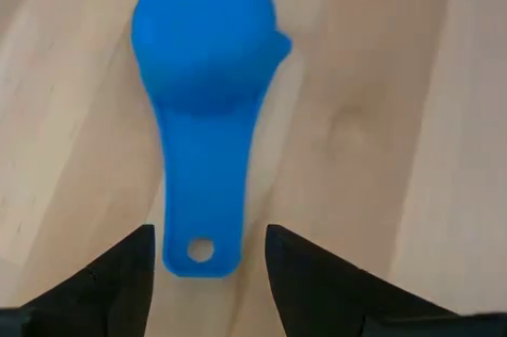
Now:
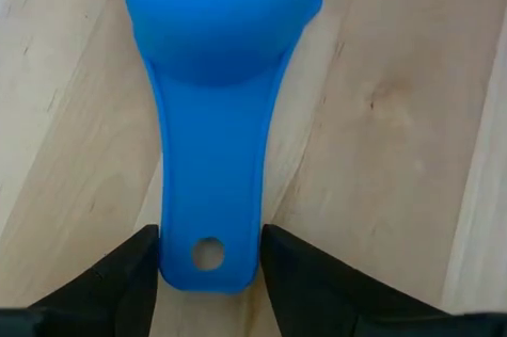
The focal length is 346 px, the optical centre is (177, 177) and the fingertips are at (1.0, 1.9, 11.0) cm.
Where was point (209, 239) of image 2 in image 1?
[202, 237]
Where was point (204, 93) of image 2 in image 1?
[197, 122]
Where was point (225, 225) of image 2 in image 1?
[215, 225]
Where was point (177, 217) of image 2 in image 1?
[178, 220]
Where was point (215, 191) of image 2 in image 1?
[207, 199]
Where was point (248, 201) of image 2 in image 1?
[233, 205]
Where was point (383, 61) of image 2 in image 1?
[341, 92]
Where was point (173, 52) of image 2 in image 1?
[172, 86]
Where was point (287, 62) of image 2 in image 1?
[264, 93]
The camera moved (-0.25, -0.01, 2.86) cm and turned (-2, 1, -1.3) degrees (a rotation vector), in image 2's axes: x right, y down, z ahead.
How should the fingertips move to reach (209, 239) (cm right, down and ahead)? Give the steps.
Match in image 1: (202, 237)
Lens distortion: small
With the camera's turn undone = (202, 237) rotated by (2, -1, 1.3) degrees = (195, 225)
Disparity in x = 195 − 209 = -14 px
Pixels from centre = 195 − 177 = 18 px
Depth = (focal length × move right − pixels from centre × move ahead) ÷ disparity = (346 × (-0.25) − 18 × 2.86) ÷ (-14) = (-86.5 − 51.48) ÷ (-14) = -137.98 ÷ (-14) = 9.9 cm
Right of the camera = (x − centre x) × depth ÷ focal length = (209 − 177) × 9.9 ÷ 346 = 0.9 cm
Down from the camera = (y − centre y) × depth ÷ focal length = (239 − 177) × 9.9 ÷ 346 = 1.8 cm
From the fingertips = (right, down, depth) − fingertips = (0.9, 1.8, 9.9) − (1.0, 1.9, 11.0) = (-0.1, -0.1, -1.1) cm
Between the fingers? yes
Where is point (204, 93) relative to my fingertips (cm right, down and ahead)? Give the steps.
Match in image 1: (197, 122)
Lens distortion: small
With the camera's turn undone = (197, 122) rotated by (2, -1, 1.3) degrees = (192, 110)
Disparity in y = 110 − 93 = 17 px
Pixels from centre = 110 − 177 = -67 px
Depth = (focal length × move down − pixels from centre × move ahead) ÷ disparity = (346 × (-0.01) − (-67) × 2.86) ÷ 17 = (-3.46 − (-191.62)) ÷ 17 = 188.16 ÷ 17 = 11.1 cm
Right of the camera = (x − centre x) × depth ÷ focal length = (204 − 177) × 11.1 ÷ 346 = 0.9 cm
Down from the camera = (y − centre y) × depth ÷ focal length = (93 − 177) × 11.1 ÷ 346 = -2.7 cm
From the fingertips = (right, down, depth) − fingertips = (0.9, -2.7, 11.1) − (1.0, 1.9, 11.0) = (-0.1, -4.6, 0.1) cm
Between the fingers? no
